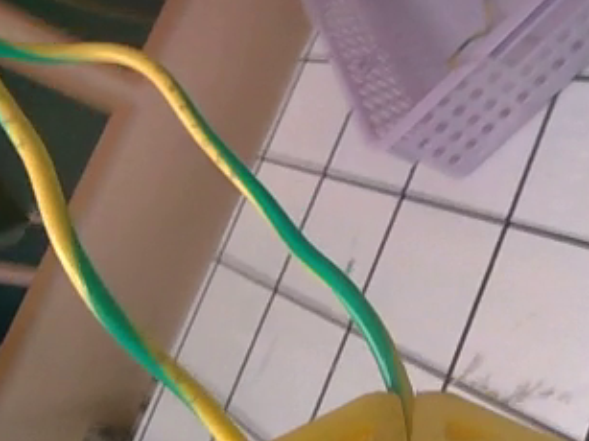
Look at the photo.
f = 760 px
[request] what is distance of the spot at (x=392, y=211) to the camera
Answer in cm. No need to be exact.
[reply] 54
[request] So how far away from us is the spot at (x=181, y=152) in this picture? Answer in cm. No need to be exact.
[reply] 75
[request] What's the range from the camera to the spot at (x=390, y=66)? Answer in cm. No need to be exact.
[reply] 55
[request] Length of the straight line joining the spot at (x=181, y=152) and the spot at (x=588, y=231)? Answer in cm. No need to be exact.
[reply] 44
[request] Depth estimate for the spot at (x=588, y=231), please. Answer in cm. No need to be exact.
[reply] 41
